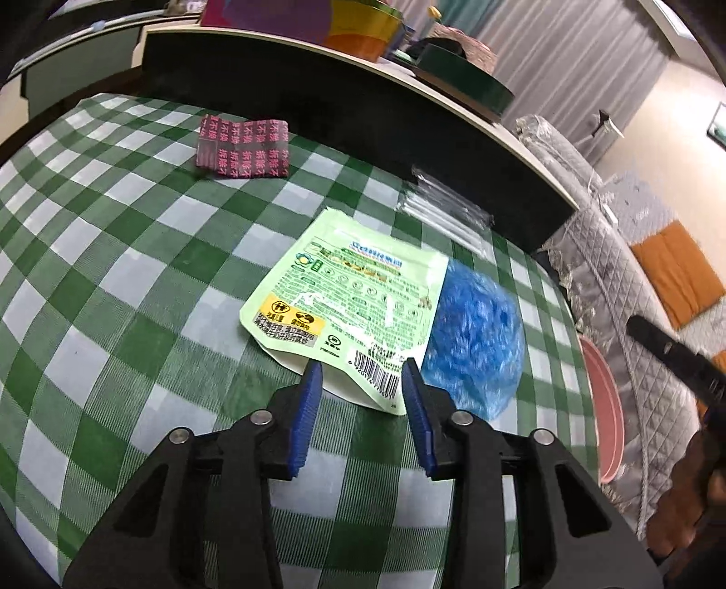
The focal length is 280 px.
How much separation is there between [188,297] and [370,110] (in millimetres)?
226

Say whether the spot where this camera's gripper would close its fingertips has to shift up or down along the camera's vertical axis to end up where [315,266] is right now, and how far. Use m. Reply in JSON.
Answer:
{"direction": "up", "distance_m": 0.052}

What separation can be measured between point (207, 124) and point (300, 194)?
9.5cm

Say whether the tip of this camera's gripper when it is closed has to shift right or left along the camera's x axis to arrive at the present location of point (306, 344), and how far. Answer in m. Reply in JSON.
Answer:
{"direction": "left", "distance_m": 0.027}

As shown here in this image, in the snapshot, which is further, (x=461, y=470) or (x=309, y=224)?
(x=309, y=224)

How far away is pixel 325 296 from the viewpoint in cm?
15.0

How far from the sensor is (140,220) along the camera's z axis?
127mm

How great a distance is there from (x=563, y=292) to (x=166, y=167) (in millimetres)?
1036

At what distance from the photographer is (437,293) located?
0.173 m

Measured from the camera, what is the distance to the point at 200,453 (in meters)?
0.061

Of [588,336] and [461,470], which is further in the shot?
[588,336]

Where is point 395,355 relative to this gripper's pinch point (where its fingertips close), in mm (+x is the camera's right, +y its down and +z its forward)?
(17, -3, 13)

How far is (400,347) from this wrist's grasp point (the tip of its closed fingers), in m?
0.027

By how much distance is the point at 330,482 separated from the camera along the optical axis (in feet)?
0.328

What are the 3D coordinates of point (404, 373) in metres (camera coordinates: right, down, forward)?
(0.017, 0.034, 0.116)

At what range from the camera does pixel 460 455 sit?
0.065 meters

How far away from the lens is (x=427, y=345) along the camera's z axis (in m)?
0.154

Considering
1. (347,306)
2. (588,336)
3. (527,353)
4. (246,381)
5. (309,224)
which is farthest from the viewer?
(588,336)

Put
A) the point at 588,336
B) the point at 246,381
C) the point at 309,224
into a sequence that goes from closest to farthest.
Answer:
the point at 246,381, the point at 309,224, the point at 588,336

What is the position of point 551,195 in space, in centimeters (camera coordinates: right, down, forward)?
(21.3, -11.3, 25.0)

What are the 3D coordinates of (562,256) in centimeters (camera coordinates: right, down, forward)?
(71.6, -14.1, 81.0)

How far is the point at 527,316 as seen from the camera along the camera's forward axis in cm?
23.6

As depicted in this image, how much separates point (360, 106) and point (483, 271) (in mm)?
196

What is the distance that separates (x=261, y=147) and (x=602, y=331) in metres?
0.869

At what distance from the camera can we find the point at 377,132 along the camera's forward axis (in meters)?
0.241

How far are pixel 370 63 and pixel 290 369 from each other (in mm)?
290

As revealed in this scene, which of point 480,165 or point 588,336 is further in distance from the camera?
point 588,336
